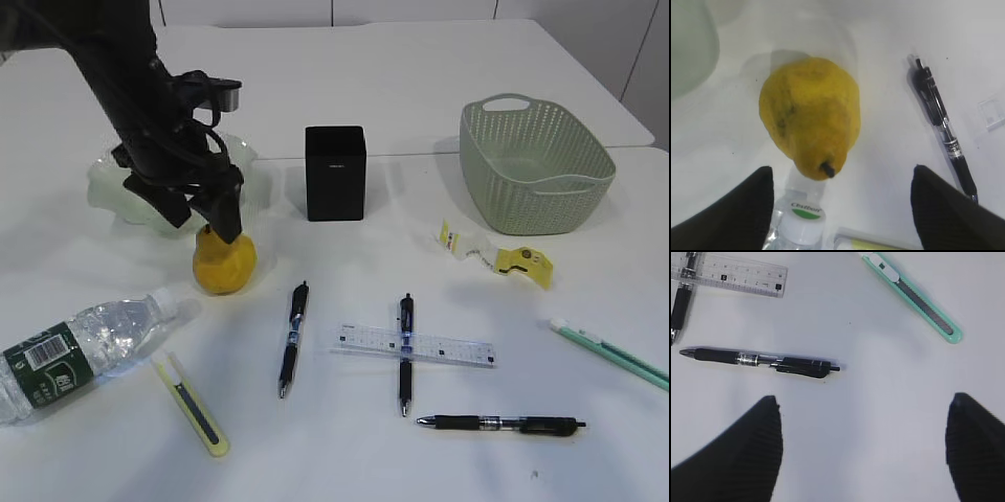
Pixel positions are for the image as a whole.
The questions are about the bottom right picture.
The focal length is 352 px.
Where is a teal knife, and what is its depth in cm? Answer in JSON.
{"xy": [910, 291], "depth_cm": 31.8}
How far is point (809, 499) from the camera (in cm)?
31.8
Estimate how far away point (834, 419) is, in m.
0.322
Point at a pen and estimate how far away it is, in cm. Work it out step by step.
Position in the image: (759, 359)
Opposite edges: (679, 351), (839, 370)
Apparent size = sqrt((839 - 679)^2 + (370 - 351)^2) = 161 px
Real size ≈ 14.8 cm
Depth = focal length * real size / apparent size = 352 * 14.8 / 161 = 32.4 cm
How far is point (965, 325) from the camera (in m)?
0.322
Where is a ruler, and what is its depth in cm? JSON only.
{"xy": [712, 270], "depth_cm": 33.3}
